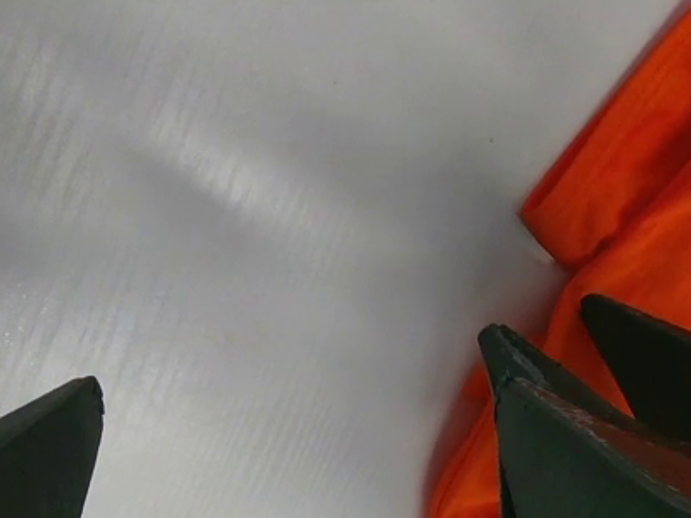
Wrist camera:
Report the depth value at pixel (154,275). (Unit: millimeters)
~189 millimeters
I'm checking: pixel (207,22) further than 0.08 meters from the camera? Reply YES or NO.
YES
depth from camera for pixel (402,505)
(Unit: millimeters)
~276 millimeters
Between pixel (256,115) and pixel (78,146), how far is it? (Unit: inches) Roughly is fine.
~2 inches
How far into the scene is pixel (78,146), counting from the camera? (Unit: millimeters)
~168 millimeters
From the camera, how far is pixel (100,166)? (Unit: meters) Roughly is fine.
~0.17 meters
